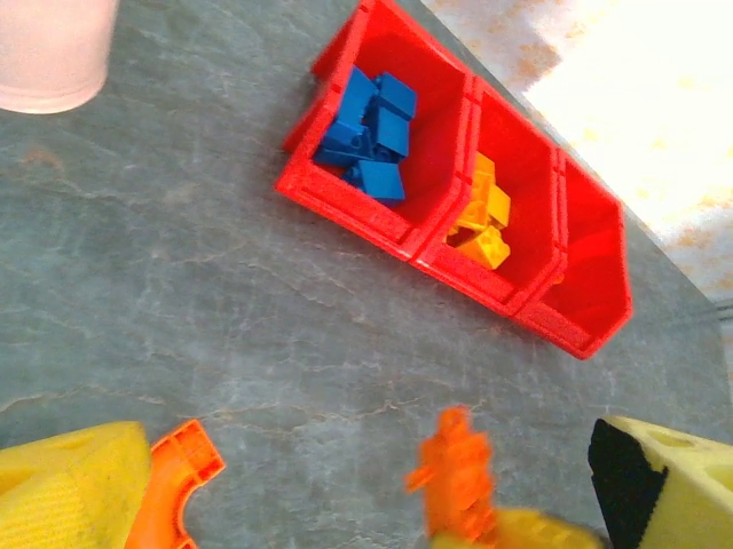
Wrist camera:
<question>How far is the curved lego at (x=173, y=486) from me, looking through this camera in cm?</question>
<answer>~23.2 centimetres</answer>
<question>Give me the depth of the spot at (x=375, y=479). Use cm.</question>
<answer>~31.5 centimetres</answer>
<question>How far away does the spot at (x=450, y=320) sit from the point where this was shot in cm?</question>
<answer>~40.4 centimetres</answer>
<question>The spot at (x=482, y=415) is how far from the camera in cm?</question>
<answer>~39.3 centimetres</answer>
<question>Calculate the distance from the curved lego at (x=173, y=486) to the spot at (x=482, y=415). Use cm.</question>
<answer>~26.1 centimetres</answer>
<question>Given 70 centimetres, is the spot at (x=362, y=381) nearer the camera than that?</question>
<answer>yes</answer>
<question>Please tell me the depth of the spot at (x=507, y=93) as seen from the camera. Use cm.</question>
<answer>~59.9 centimetres</answer>
